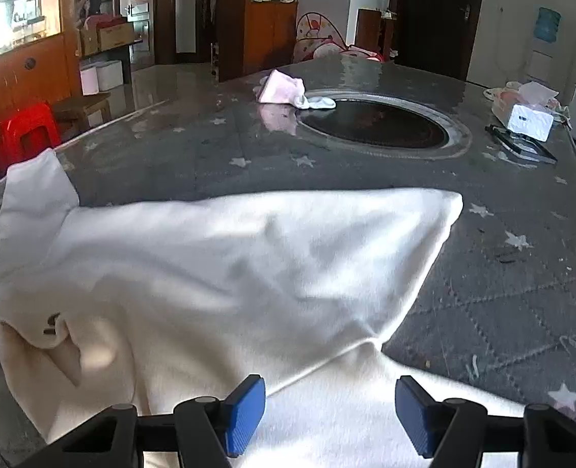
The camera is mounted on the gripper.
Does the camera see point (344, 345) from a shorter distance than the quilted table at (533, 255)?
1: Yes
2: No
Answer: 1
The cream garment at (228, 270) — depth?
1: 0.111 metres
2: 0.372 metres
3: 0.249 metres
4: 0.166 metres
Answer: 3
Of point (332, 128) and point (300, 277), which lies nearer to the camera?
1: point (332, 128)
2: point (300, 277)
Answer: 2
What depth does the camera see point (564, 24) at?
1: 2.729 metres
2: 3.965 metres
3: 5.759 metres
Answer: 1
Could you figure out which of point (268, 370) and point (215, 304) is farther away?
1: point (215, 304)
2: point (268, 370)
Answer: 1
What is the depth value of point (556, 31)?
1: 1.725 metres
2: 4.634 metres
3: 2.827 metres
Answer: 3
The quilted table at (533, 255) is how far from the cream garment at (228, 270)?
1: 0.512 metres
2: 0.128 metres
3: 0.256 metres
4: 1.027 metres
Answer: 3
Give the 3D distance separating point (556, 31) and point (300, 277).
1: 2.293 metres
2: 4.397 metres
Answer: 2
